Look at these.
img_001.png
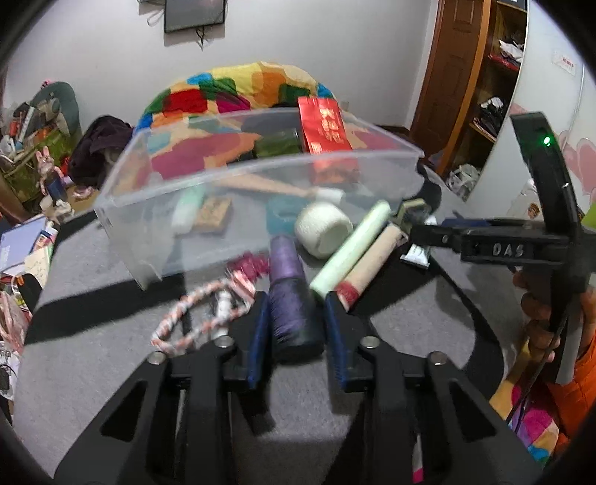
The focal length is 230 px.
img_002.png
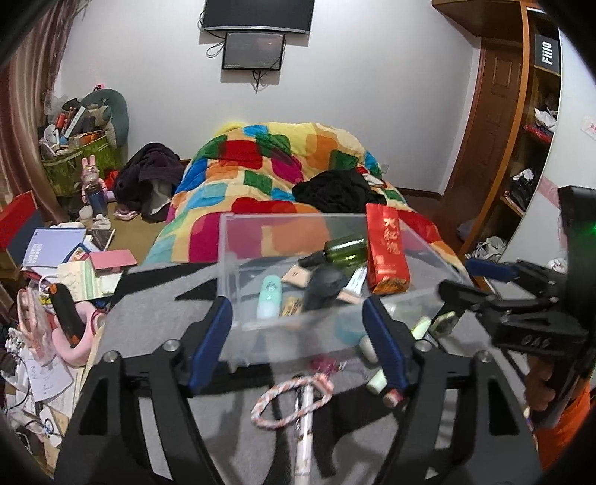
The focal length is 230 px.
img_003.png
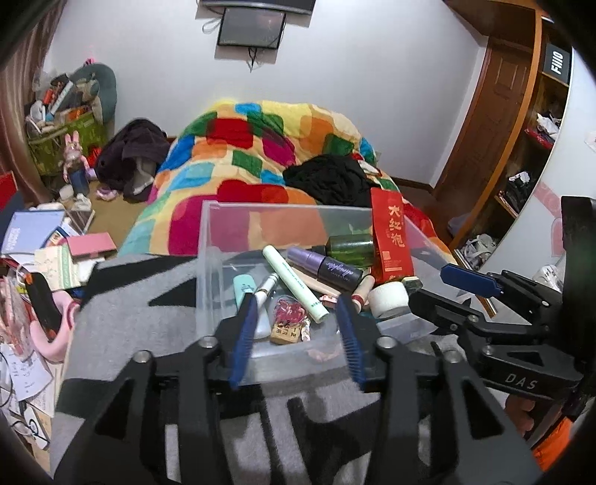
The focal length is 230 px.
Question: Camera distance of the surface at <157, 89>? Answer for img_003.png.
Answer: 1096 mm

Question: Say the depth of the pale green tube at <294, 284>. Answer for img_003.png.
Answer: 227 mm

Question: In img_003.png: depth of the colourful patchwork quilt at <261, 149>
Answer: 700 mm

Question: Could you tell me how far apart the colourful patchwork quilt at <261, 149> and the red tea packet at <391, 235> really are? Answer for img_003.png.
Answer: 567 mm

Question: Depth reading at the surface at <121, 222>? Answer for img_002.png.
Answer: 728 mm

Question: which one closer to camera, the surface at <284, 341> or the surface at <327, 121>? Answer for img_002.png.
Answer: The surface at <284, 341>

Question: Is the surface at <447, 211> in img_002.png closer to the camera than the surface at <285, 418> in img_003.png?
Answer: No

